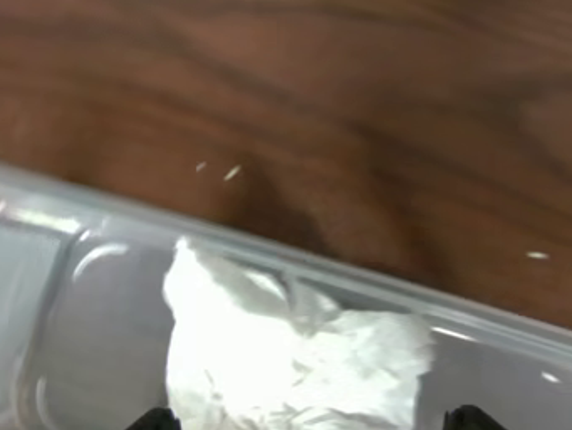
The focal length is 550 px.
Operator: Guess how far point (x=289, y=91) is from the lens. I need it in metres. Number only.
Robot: 0.299
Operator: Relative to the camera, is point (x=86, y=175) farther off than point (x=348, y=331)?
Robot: Yes
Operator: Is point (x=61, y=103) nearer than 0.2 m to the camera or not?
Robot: No
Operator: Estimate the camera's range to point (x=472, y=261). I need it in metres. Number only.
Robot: 0.271
